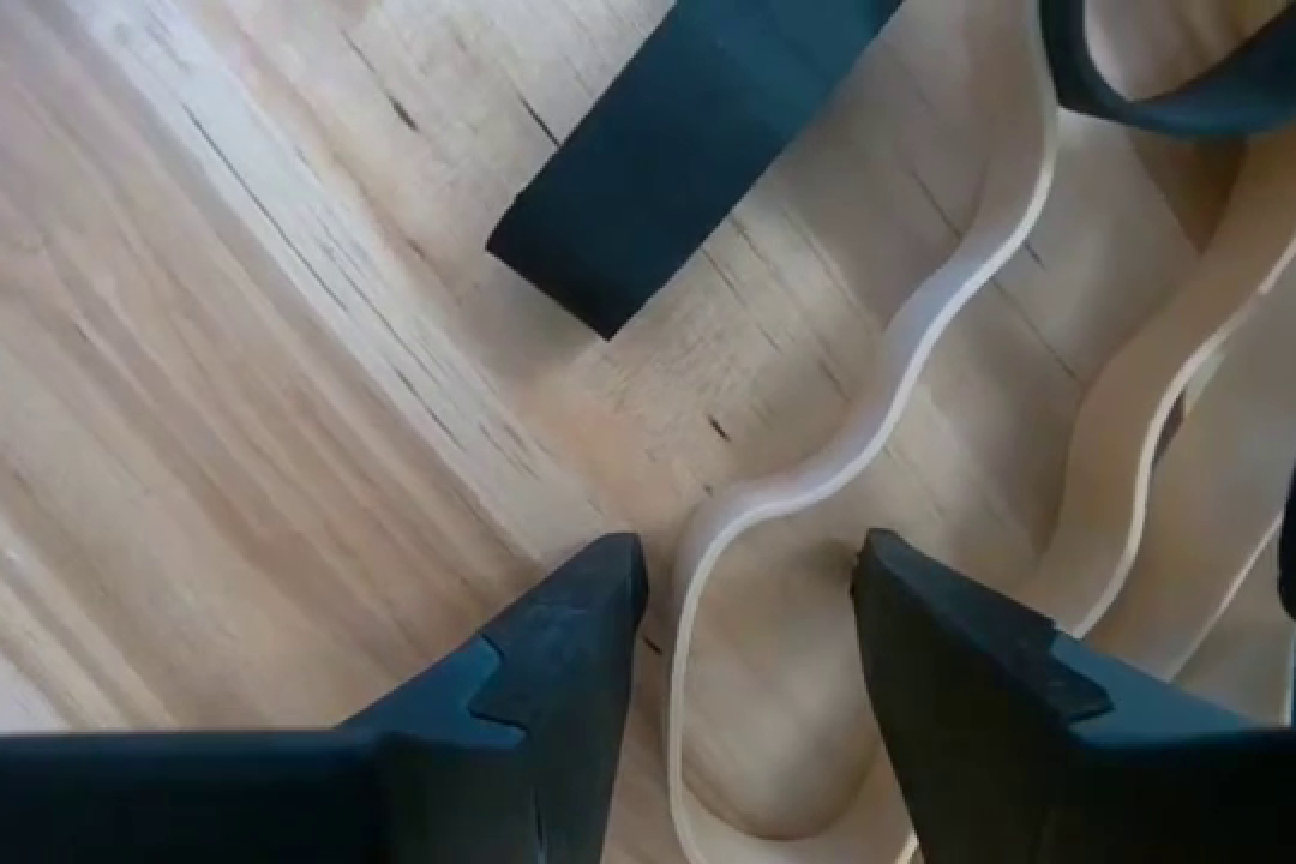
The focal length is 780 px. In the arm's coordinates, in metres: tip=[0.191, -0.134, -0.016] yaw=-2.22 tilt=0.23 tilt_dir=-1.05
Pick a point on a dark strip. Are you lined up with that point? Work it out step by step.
Dark strip: pixel (728, 80)
Where the gripper would land: (753, 565)
Gap right in the image ≈ -0.007 m
Gap up in the image ≈ 0.060 m
Image right, in the arm's axes = (cos(yaw), sin(yaw)) = (cos(-2.22), sin(-2.22)) = (-0.605, -0.797)
Image up, in the arm's axes = (-sin(yaw), cos(yaw)) = (0.797, -0.605)
Move = gap right × image right + gap up × image up = -0.007 × (-0.605, -0.797) + 0.060 × (0.797, -0.605) = (0.052, -0.031) m
Target = tip + move = (0.191, -0.134) + (0.052, -0.031) = (0.243, -0.165) m
Distance to move = √(0.052² + (-0.031)²) = 0.061 m
Lined up (within 0.02 m)? 0.061 ≥ 0.02, so no
